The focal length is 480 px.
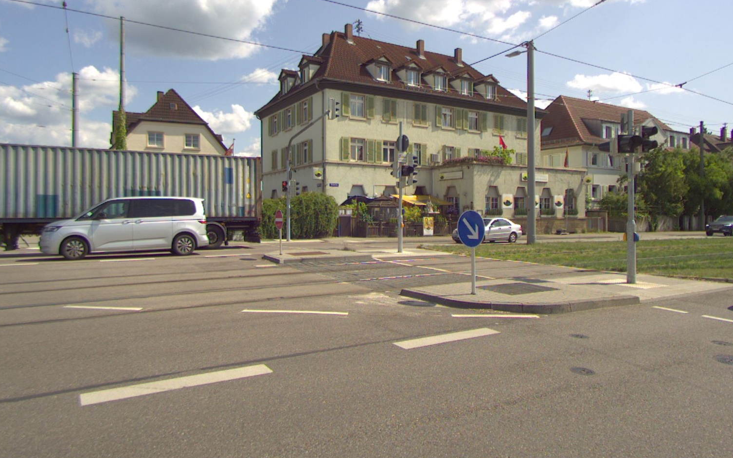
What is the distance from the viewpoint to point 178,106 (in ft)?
148

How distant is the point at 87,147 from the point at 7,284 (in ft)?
29.2

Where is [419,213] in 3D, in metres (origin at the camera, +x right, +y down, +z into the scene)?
(3.56, -1.02, 32.85)

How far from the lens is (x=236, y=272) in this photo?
11.2 metres

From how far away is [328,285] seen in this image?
939 cm

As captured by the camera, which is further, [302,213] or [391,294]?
[302,213]

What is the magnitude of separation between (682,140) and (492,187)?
37785 millimetres

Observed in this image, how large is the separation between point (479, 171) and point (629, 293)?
2692 centimetres

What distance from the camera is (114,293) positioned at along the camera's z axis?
8.23 metres

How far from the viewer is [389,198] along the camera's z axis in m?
30.7

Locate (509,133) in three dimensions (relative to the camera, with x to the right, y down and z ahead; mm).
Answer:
(12558, -8042, 42379)

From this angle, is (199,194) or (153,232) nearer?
(153,232)

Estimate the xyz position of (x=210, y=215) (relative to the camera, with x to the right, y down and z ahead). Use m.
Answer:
(-5.24, -0.43, 15.90)

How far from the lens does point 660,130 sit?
182 ft

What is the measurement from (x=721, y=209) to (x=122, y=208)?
59895mm

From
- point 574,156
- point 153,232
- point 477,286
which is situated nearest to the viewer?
point 477,286

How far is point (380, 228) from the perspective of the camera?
30.0 metres

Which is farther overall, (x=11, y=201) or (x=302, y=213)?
(x=302, y=213)

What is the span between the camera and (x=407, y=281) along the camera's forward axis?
980cm

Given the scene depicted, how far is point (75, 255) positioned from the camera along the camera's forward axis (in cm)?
1497

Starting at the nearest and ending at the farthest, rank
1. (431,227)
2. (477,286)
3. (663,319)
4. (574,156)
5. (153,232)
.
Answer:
(663,319)
(477,286)
(153,232)
(431,227)
(574,156)

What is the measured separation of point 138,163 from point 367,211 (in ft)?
53.2

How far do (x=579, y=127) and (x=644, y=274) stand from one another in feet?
139
